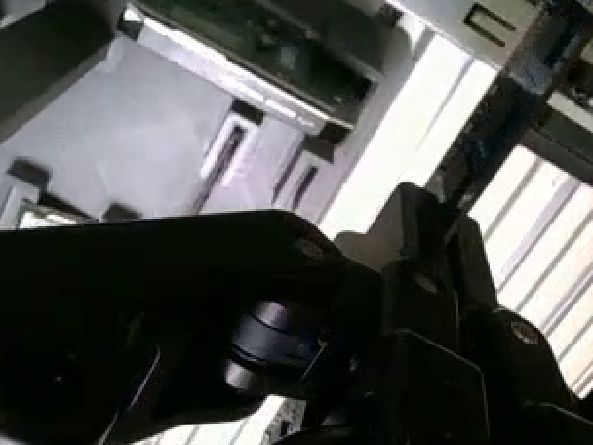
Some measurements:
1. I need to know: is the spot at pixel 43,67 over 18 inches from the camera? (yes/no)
no
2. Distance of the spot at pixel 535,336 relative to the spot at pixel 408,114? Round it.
10 inches
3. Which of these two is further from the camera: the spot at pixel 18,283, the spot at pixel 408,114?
the spot at pixel 408,114
